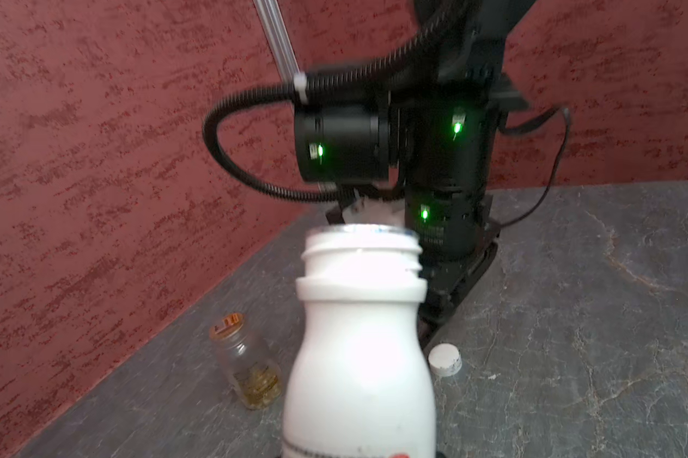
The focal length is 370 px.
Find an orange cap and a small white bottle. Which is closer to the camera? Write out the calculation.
Orange cap: pixel (227, 325), depth ~ 37.4 cm
Small white bottle: pixel (359, 394), depth ~ 7.0 cm
Comparison: 7.0 < 37.4
Closer to the camera: small white bottle
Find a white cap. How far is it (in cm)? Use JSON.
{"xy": [444, 359], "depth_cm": 36.5}
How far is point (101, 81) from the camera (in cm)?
53.9
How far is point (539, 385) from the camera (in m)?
0.323
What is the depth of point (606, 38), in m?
0.517
